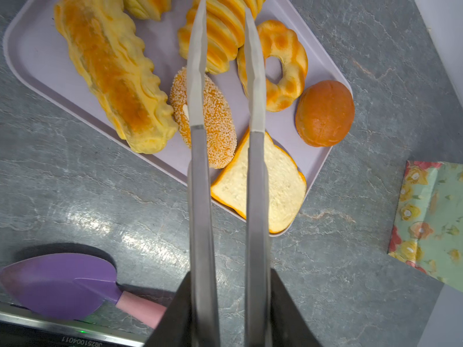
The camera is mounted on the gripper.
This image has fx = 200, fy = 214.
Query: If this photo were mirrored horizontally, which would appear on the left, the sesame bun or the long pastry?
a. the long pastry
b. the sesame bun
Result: b
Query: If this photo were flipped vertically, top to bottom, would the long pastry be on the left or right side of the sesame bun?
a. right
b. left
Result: b
